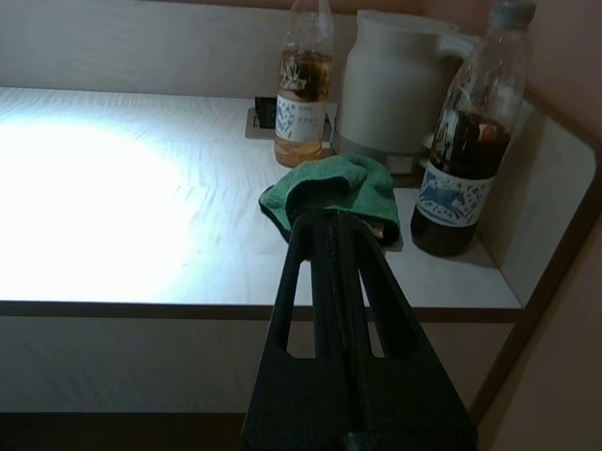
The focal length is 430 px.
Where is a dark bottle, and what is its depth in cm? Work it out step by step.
Position in the image: (487, 88)
Edge pixels: (441, 116), (510, 137)
Apparent size = √((510 − 441)² + (137 − 116)²) = 72 px
True size ≈ 6.1 cm
Depth = focal length × true size ÷ apparent size = 430 × 6.1 ÷ 72 = 36.4 cm
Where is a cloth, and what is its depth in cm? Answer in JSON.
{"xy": [343, 182], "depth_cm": 43.2}
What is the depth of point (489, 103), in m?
0.359
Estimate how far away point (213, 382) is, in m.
0.430
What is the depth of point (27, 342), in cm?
38.5
